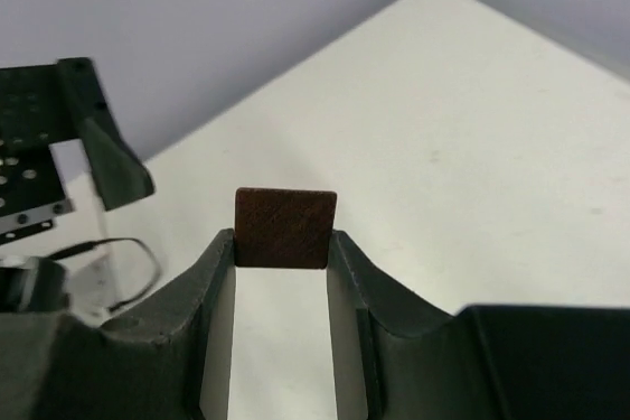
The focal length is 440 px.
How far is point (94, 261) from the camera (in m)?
0.648
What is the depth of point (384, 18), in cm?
74.6
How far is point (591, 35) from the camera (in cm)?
56.7
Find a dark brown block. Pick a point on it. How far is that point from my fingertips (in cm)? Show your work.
Where the fingertips would meet: at (285, 228), depth ≈ 14.9 cm
Dark brown block: at (284, 227), depth ≈ 13.7 cm
Forward = object depth − fingertip depth = 13.7 − 14.9 = -1.2 cm
Right of the fingertips ≈ 0.0 cm
Down from the fingertips ≈ -0.1 cm
Distance = √(forward² + right² + down²) = √((-1.2)² + 0.0² + (-0.1)²) = 1.2 cm
